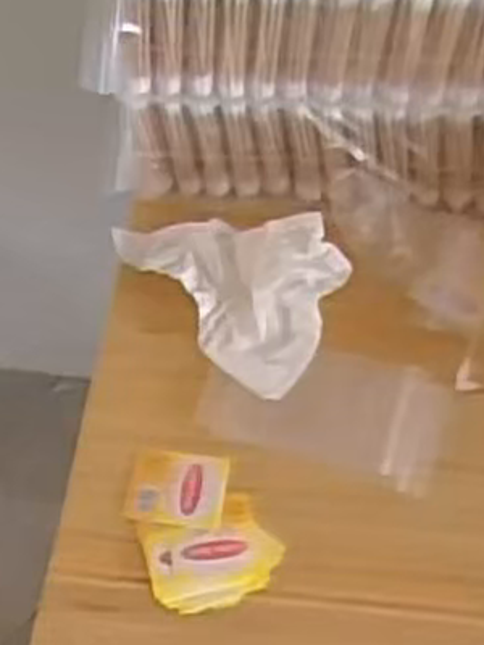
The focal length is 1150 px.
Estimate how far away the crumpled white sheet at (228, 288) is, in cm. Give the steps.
Opposite edges: (121, 262), (351, 262)
Actual size ≈ 12.4 cm
Size in pixels = 351 − 121 = 230 px
Distance = focal length × actual size / size in pixels = 1150 × 12.4 / 230 = 62.0 cm
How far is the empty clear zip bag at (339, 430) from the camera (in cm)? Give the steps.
Opposite edges: (208, 372), (442, 441)
Actual size ≈ 12.6 cm
Size in pixels = √((442 − 208)² + (441 − 372)²) = 244 px
Distance = focal length × actual size / size in pixels = 1150 × 12.6 / 244 = 59.4 cm
